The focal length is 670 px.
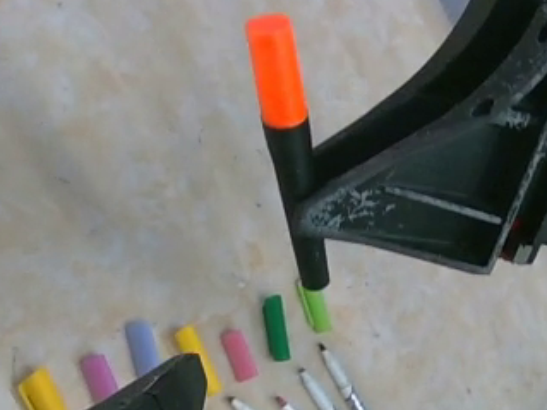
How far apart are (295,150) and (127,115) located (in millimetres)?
210

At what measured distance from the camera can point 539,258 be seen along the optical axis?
71.4cm

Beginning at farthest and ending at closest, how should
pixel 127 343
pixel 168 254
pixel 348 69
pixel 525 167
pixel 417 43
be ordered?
1. pixel 417 43
2. pixel 348 69
3. pixel 168 254
4. pixel 127 343
5. pixel 525 167

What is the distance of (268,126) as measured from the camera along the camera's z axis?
0.240m

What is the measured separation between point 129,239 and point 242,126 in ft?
0.435

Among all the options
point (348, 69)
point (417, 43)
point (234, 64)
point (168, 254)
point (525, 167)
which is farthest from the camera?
point (417, 43)

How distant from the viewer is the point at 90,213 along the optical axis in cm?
38.6

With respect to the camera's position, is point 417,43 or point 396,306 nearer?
point 396,306

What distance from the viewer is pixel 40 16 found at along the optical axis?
0.415 metres

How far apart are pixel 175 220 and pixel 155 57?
0.364 feet

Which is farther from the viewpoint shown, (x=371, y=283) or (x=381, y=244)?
(x=371, y=283)

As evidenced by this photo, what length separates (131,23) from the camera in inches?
17.99

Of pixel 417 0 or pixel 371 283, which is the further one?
pixel 417 0

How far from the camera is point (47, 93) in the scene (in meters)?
0.398

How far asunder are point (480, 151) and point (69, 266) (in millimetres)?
226

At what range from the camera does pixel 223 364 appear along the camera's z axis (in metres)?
0.403

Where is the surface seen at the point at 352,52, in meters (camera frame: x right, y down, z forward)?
(0.071, -0.134, 0.609)

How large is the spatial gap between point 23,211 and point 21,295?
0.145 ft

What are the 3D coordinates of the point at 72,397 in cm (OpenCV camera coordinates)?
(-9.9, 9.6, 34.2)

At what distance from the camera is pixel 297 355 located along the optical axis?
44.2cm

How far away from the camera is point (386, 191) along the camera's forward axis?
24.8 cm

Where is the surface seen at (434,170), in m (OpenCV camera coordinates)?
(0.060, -0.013, 0.245)

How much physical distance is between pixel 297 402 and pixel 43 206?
0.626ft
